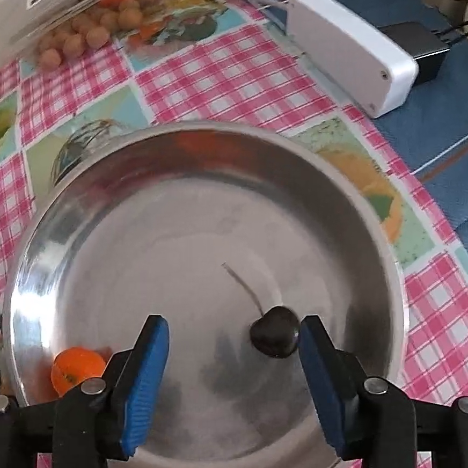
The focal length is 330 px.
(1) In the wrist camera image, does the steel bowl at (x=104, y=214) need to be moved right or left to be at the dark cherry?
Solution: Right
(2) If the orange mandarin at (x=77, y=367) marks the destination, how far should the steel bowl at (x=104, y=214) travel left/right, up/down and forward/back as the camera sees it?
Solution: 0.1cm left, then 9.1cm down, then 5.0cm back
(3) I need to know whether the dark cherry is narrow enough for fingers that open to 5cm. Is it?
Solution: Yes
